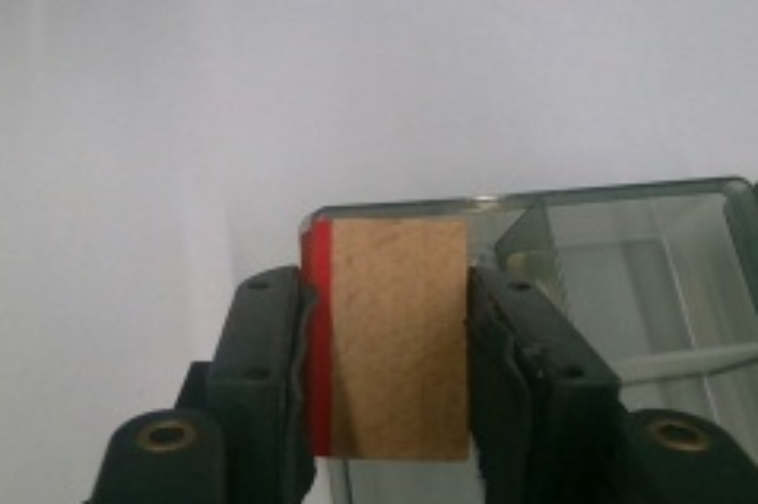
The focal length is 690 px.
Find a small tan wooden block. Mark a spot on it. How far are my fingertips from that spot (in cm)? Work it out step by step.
Where the fingertips would meet: at (380, 318), depth ≈ 11.2 cm
Small tan wooden block: at (398, 258), depth ≈ 8.6 cm
Forward = object depth - fingertip depth = 8.6 - 11.2 = -2.6 cm
Right of the fingertips ≈ 0.0 cm
Down from the fingertips ≈ -0.9 cm
Total distance = √(forward² + right² + down²) = √((-2.6)² + 0.0² + (-0.9)²) = 2.8 cm
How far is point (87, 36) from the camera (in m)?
0.234
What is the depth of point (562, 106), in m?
0.249
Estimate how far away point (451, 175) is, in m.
0.235
